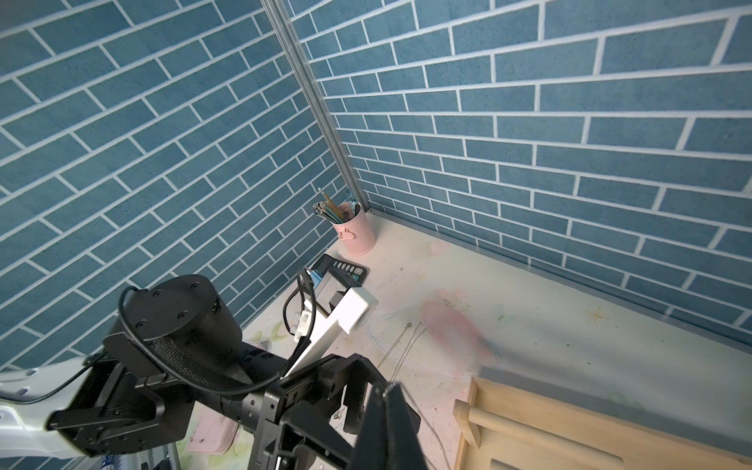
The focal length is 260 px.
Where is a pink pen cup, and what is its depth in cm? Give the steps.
Pixel: (356, 235)
Edge pixels: (342, 242), (370, 226)
Apparent span = √((370 - 342)² + (242 - 226)²) = 32 px
Actual span ≈ 8.7 cm
Depth = focal length · actual span / apparent span = 260 · 8.7 / 32 = 70.7 cm
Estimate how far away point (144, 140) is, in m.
0.522
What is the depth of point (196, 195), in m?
0.610
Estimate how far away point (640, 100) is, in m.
0.298
